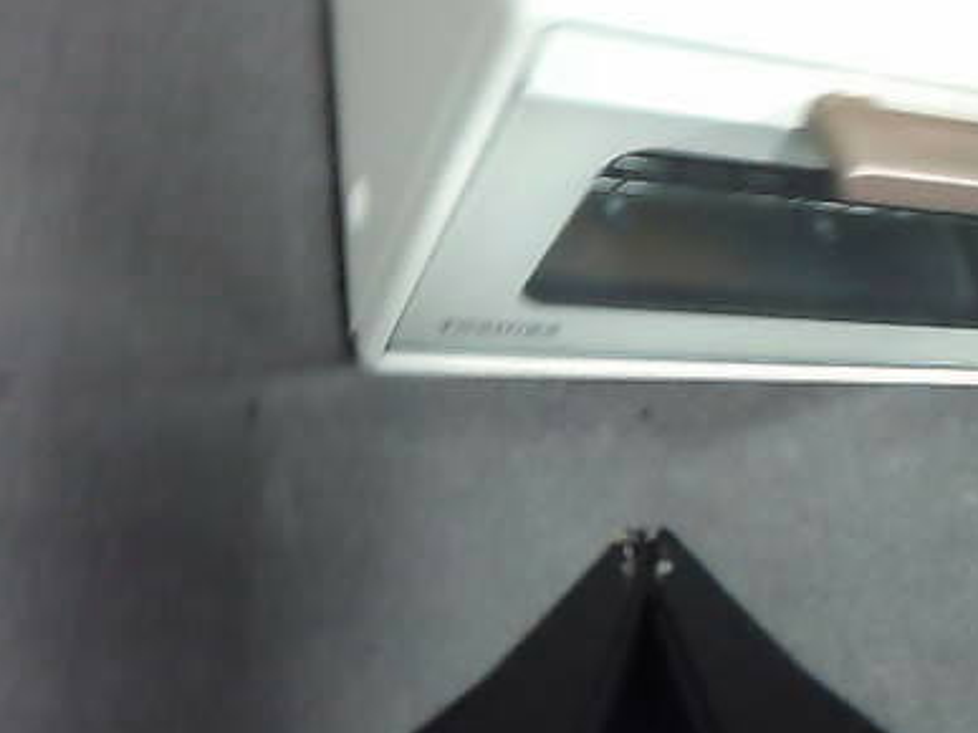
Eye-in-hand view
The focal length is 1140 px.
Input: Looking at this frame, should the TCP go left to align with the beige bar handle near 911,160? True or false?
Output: False
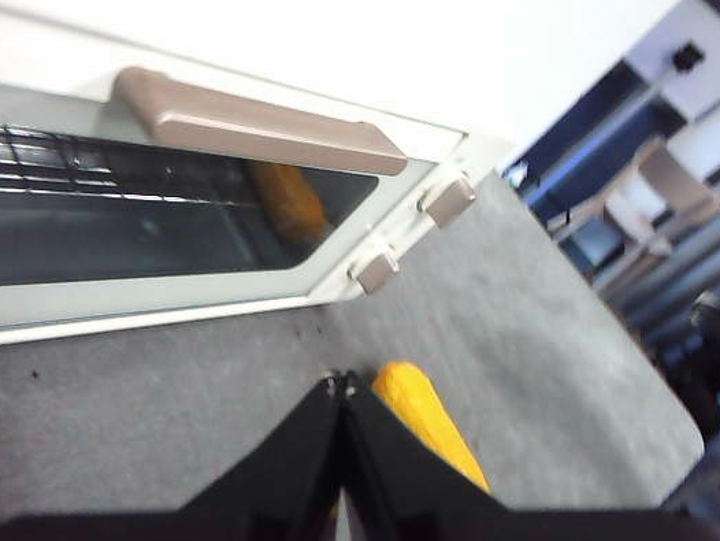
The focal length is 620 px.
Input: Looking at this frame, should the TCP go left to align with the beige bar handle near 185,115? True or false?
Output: True
